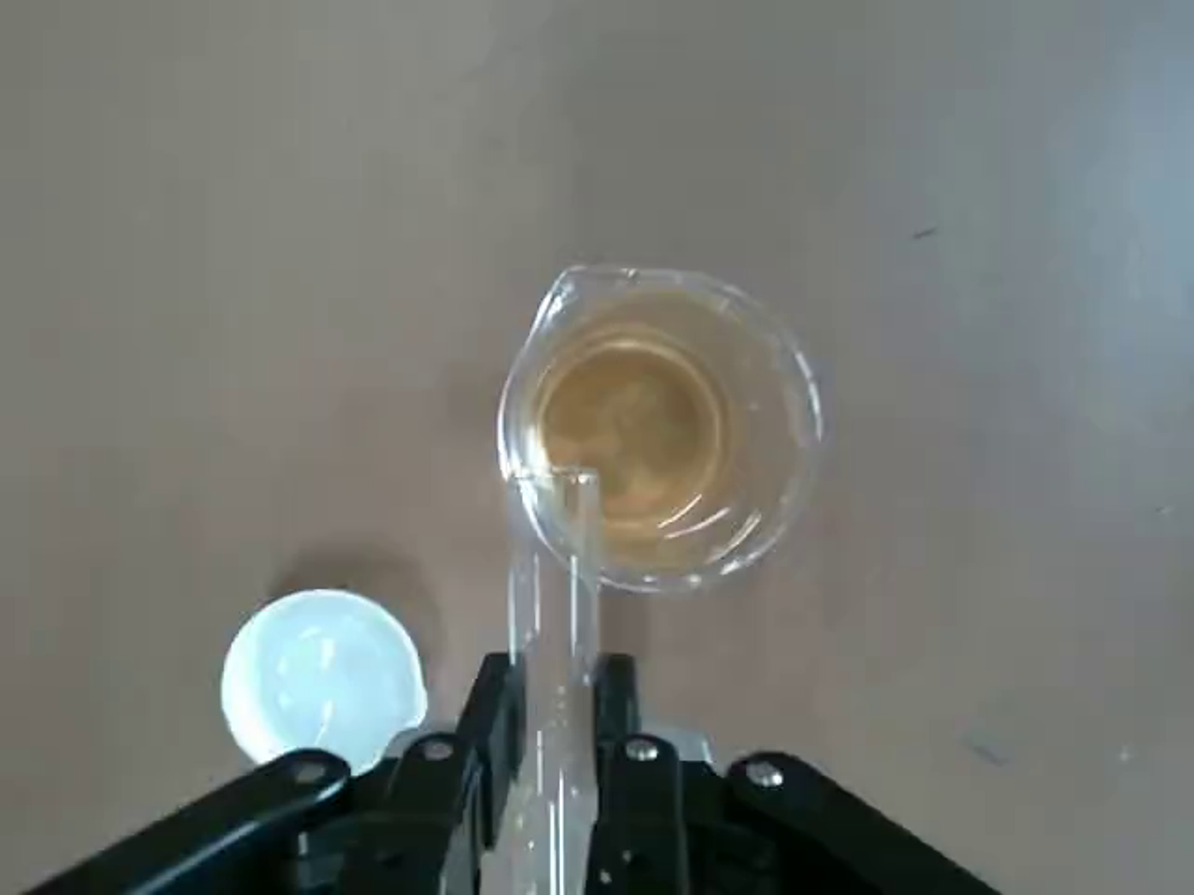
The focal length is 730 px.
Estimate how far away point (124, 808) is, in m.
0.26
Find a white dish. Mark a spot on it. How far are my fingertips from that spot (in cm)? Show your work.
Where the fingertips would meet: at (561, 692), depth: about 15.6 cm
White dish: at (321, 677), depth: about 24.6 cm
Ahead = object depth - fingertip depth = 24.6 - 15.6 = 9.0 cm
Right of the fingertips: about -8.7 cm
Down from the fingertips: about 2.5 cm
Total distance = sqrt(ahead^2 + right^2 + down^2) = sqrt(9.0^2 + (-8.7)^2 + 2.5^2) = 12.8 cm
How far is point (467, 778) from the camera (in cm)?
10.5
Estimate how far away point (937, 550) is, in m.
0.28
